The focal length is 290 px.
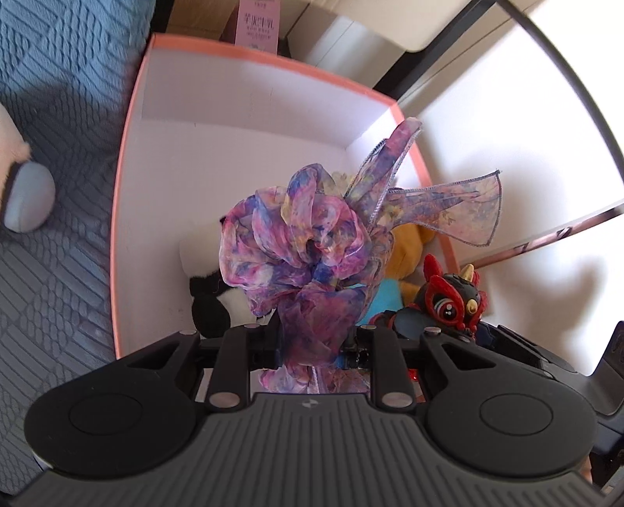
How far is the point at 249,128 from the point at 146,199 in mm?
170

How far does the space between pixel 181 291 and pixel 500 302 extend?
0.401 meters

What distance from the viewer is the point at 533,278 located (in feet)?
0.978

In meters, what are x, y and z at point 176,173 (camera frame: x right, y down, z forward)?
(-0.148, -0.081, 0.282)

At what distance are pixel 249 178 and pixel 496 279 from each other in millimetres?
359

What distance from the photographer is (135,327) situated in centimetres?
21.9

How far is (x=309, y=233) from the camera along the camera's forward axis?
108mm

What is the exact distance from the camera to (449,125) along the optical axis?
396 mm

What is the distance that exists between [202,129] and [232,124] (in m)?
0.040

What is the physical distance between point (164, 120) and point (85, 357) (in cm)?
27.4

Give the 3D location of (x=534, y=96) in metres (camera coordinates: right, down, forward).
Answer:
(0.306, -0.208, 0.265)

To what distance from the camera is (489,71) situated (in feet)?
1.029

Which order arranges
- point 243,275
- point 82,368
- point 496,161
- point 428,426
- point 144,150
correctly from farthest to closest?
point 496,161, point 144,150, point 82,368, point 243,275, point 428,426

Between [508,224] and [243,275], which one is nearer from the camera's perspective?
[243,275]

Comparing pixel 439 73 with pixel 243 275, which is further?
pixel 439 73

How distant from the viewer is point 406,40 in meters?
0.280

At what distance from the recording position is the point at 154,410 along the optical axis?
2.02 inches

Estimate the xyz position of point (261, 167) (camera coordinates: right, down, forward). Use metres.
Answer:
(-0.063, -0.099, 0.343)

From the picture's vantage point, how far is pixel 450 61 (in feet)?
1.199

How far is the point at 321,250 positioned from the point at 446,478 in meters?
0.087

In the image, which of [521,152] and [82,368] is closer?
[82,368]

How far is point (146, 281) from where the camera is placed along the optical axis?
236 millimetres

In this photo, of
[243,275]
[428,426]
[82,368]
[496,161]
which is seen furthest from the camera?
[496,161]
